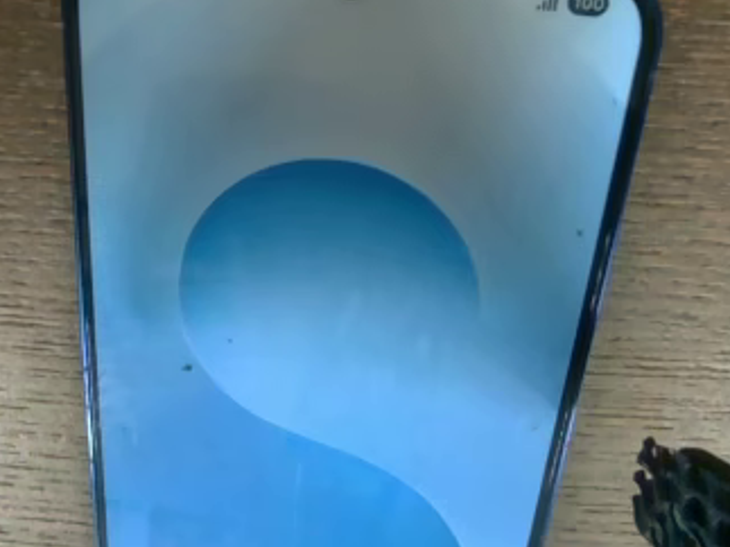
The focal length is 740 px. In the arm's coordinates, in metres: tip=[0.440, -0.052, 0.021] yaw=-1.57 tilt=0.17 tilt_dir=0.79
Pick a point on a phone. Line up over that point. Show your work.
Phone: pixel (355, 102)
Where the gripper would land: (333, 394)
Gap right in the image ~ 0.002 m
Gap up in the image ~ 0.045 m
Image right, in the arm's axes = (cos(yaw), sin(yaw)) = (cos(-1.57), sin(-1.57)) = (0.001, -1.000)
Image up, in the arm's axes = (-sin(yaw), cos(yaw)) = (1.000, 0.001)
Move = gap right * image right + gap up * image up = 0.002 * (0.001, -1.000) + 0.045 * (1.000, 0.001) = (0.045, -0.002) m
Target = tip + move = (0.440, -0.052) + (0.045, -0.002) = (0.485, -0.054) m
Distance to move = sqrt(0.045**2 + (-0.002)**2) = 0.045 m
Already lined up (within 0.02 m)? 0.045 >= 0.02, so no
